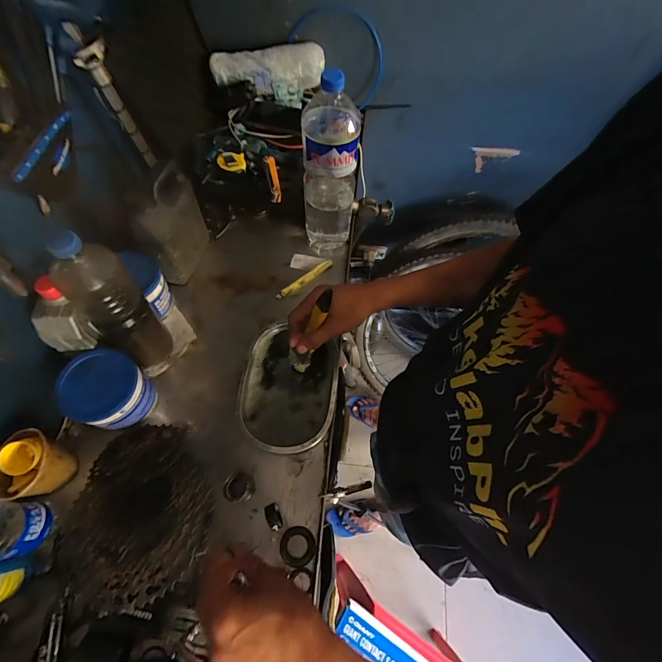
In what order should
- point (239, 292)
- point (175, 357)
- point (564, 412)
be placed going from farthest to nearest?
point (239, 292) > point (175, 357) > point (564, 412)

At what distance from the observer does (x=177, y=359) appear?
594 mm

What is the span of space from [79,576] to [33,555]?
7.2 cm

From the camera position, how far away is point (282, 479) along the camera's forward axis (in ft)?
1.688

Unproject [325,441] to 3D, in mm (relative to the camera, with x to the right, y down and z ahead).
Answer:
(-8, 175, 537)

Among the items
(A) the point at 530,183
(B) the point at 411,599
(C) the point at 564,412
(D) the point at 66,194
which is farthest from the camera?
(B) the point at 411,599

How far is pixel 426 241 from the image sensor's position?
3.637 ft

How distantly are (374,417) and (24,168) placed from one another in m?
1.223

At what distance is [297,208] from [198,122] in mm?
295

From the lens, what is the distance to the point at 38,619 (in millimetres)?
393

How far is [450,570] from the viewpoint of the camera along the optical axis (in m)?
0.446

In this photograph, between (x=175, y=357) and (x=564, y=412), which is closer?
(x=564, y=412)

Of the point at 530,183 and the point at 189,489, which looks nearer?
the point at 189,489

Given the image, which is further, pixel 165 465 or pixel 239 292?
pixel 239 292

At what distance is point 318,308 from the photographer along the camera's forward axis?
1.540 feet

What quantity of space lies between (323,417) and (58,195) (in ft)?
1.611

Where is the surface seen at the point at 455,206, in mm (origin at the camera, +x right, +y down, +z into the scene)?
(419, -419, 1143)

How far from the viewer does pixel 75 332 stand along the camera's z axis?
18.14 inches

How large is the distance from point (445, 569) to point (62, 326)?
1.972 ft

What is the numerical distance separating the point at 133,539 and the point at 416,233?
47.03 inches

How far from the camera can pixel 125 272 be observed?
44.0 cm

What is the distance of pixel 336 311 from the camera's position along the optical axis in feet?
1.546

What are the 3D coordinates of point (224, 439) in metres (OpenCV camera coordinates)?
(-0.169, 0.173, 0.540)
